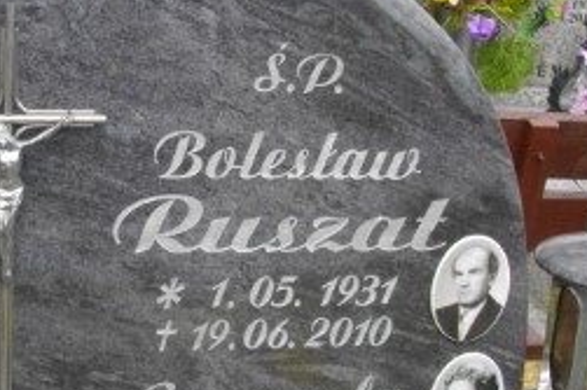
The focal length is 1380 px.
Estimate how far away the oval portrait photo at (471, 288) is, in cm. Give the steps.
Endpoints: (470, 235), (470, 341)
Real size ≈ 11.6 cm
Size in pixels = 341 − 235 = 106 px
Depth = focal length × real size ÷ size in pixels = 1380 × 11.6 ÷ 106 = 151.0 cm
